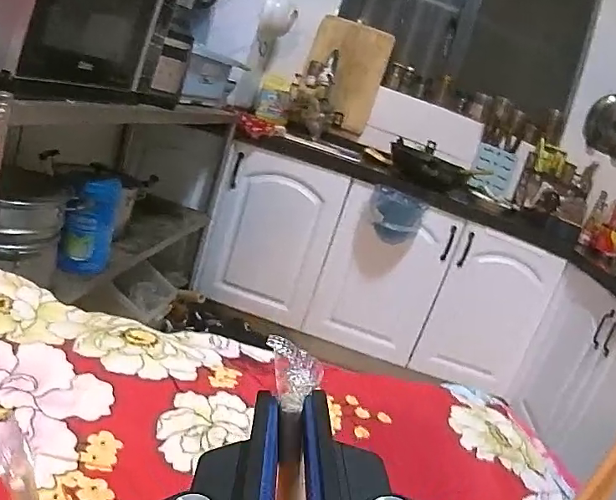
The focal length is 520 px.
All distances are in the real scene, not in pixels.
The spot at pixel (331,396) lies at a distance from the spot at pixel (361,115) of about 1.80 meters.
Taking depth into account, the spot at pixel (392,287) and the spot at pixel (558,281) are 0.61 meters apart.
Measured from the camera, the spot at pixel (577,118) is 2.07 meters away.
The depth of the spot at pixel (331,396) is 0.53 meters.
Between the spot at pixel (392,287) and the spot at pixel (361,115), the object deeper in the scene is the spot at pixel (361,115).
